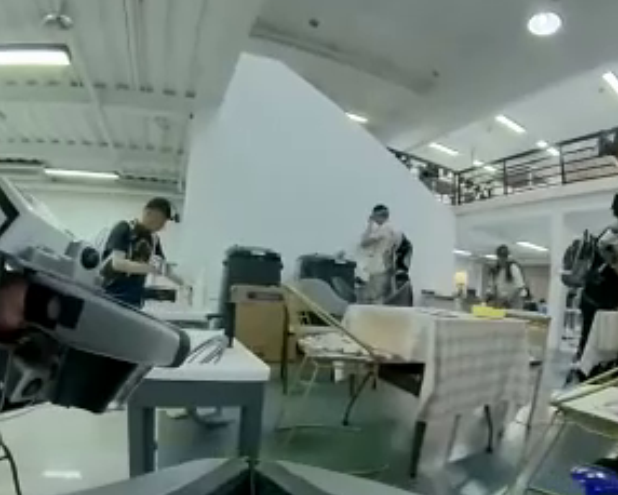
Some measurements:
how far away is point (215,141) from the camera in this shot The depth is 290.9 centimeters.
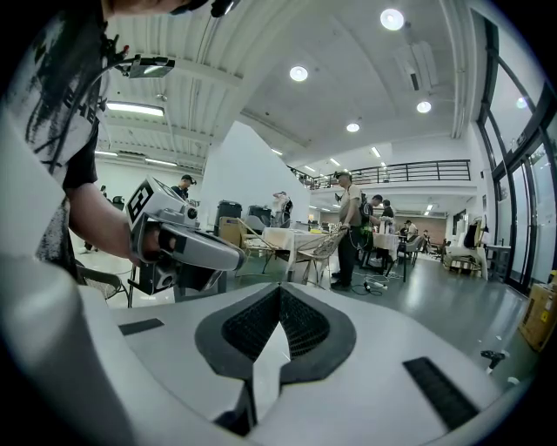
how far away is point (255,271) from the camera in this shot The depth is 185.9 centimeters.
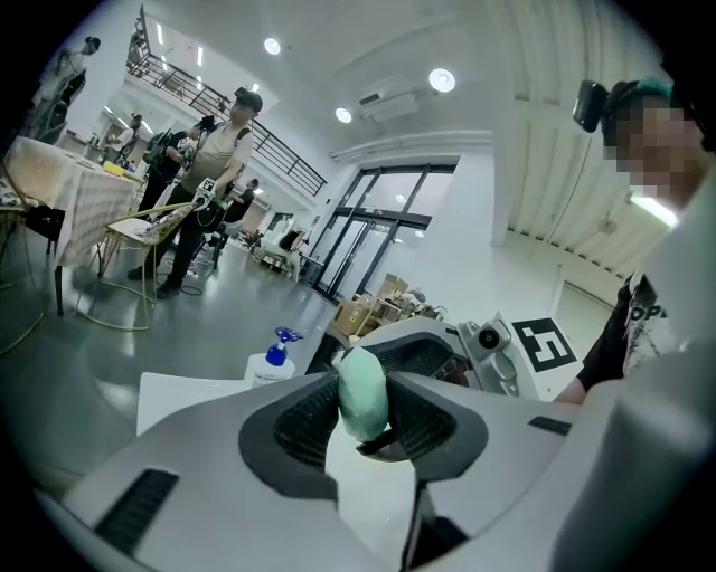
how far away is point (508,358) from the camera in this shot The depth is 11.8 centimeters.
